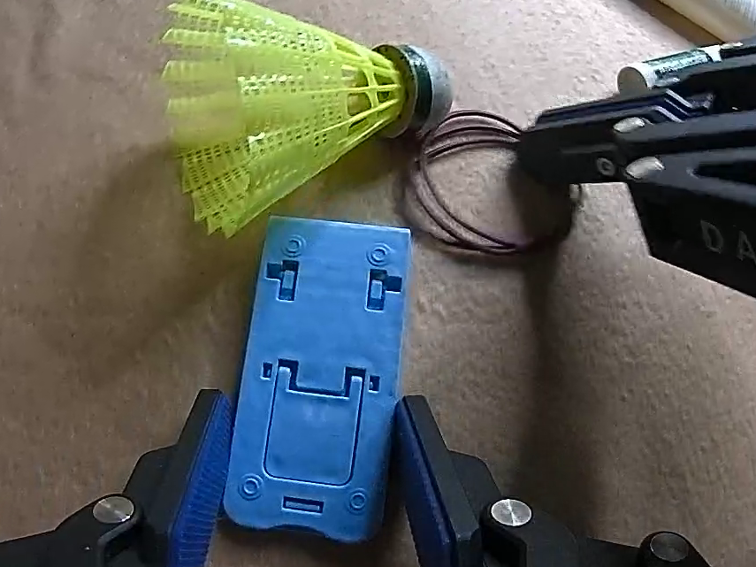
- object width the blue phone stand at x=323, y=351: 3.5 centimeters.
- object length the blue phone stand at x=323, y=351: 7.1 centimeters.
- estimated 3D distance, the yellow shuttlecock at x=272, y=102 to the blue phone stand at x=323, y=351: 5.4 centimeters.
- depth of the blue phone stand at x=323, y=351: 11.8 centimeters.
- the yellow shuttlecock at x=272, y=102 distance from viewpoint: 10.9 centimeters.
